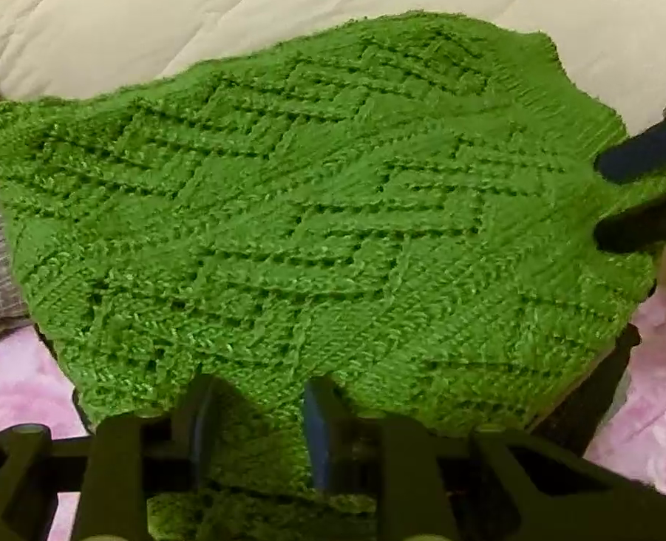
Q1. Of the two, the point at (148,72) and the point at (399,464), which is closest to the camera?
[1] the point at (399,464)
[2] the point at (148,72)
A1. [1]

Q2. Of the two, the point at (155,30) and the point at (26,472), which is closest to the camera?
[1] the point at (155,30)
[2] the point at (26,472)
A2. [2]

Q3. Checking: how far is the point at (531,12) from my camera right now?
[1] 40.6 centimetres
[2] 162.7 centimetres
[3] 81.3 centimetres
A3. [1]

Q4. Looking at this photo, what's the depth of the point at (574,6)?
[1] 39.9 centimetres
[2] 71.0 centimetres
[3] 126.3 centimetres
A4. [1]

Q5. How far back from the lens is the point at (577,59)?
[1] 82.1 centimetres
[2] 40.3 centimetres
A5. [2]

Q6. What's the 3D distance the point at (155,30) to the point at (577,59)?
[1] 81.1 centimetres
[2] 37.2 centimetres
A6. [2]

Q7. distance from the point at (399,464) to the point at (574,6)?
[1] 20.6 centimetres
[2] 44.6 centimetres
[3] 208.1 centimetres
[4] 96.3 centimetres
A7. [2]

